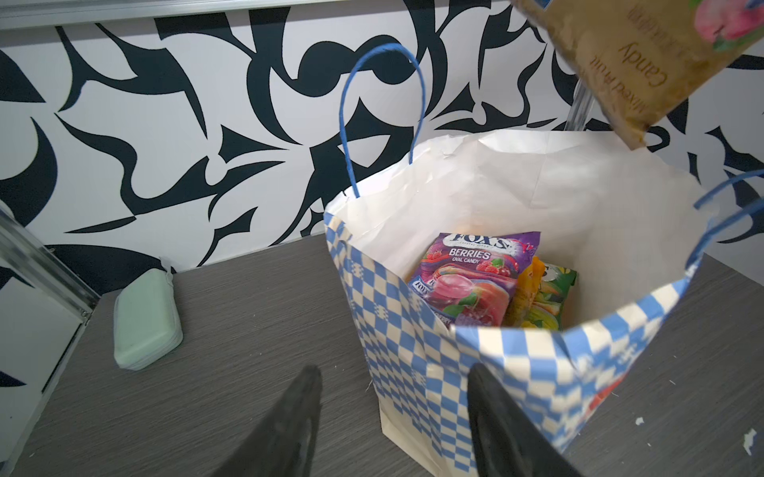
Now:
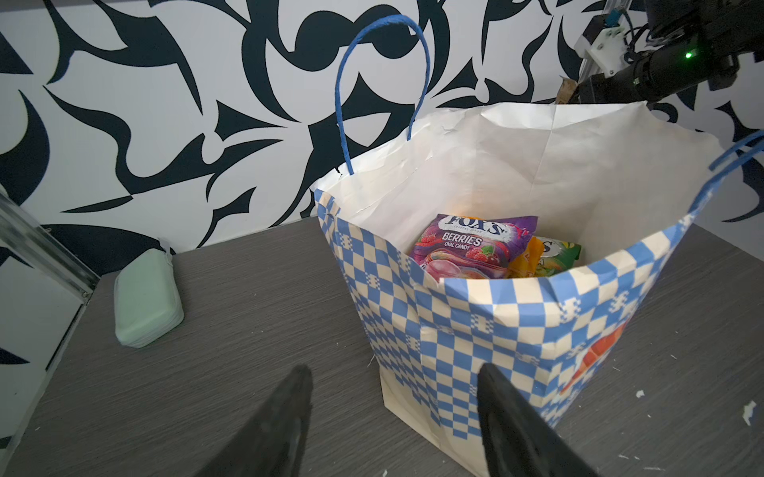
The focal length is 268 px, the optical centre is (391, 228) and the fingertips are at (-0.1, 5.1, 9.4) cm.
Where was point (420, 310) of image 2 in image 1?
[427, 348]
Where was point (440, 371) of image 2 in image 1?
[445, 407]
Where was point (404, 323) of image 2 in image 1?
[411, 357]
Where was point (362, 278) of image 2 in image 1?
[370, 308]
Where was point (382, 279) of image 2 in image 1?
[391, 312]
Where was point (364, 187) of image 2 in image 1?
[369, 209]
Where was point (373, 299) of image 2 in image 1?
[379, 329]
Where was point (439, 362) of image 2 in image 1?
[444, 398]
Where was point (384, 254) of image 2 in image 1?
[395, 289]
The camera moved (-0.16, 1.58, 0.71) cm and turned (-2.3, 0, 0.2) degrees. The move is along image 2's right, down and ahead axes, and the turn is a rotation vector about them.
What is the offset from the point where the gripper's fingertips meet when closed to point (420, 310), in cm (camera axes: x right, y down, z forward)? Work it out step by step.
Same point in image 1: (427, 348)
Lens distortion: small, but non-square pixels can throw off triangulation
Depth ≈ 14.7 cm
Right of the camera ≈ 1.6 cm
Down from the camera ≈ 4.2 cm
Offset = (right, down, depth) - fingertips = (1.6, 4.2, 14.7) - (-0.1, 5.1, 9.4) = (1.7, -0.9, 5.3) cm
Between the fingers? no
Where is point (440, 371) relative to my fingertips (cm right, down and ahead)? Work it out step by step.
Same point in image 1: (445, 407)
Lens distortion: small, but non-square pixels can throw off triangulation
Depth ≈ 16.9 cm
Right of the camera ≈ 3.1 cm
Down from the camera ≈ 8.5 cm
Offset = (right, down, depth) - fingertips = (3.1, 8.5, 16.9) - (-0.1, 5.1, 9.4) = (3.2, 3.4, 7.5) cm
Between the fingers? no
